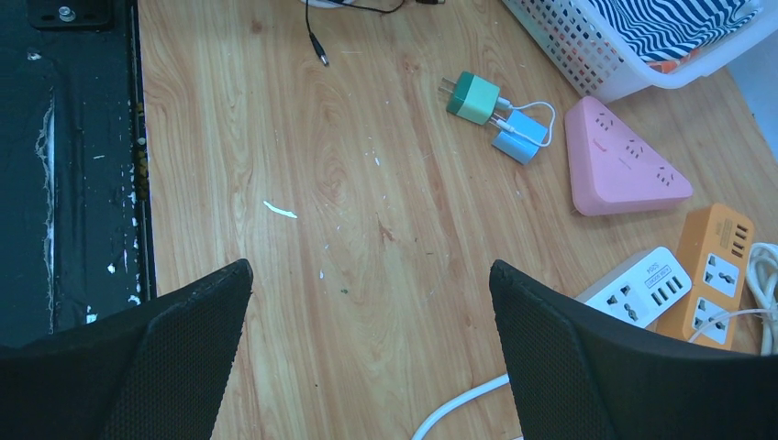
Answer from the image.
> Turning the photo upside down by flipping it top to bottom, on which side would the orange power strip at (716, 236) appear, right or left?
Right
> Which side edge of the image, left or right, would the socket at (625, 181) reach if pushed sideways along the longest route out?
Left
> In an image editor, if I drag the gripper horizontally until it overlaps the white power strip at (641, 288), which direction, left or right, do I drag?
Right
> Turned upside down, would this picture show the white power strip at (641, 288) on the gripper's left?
Yes
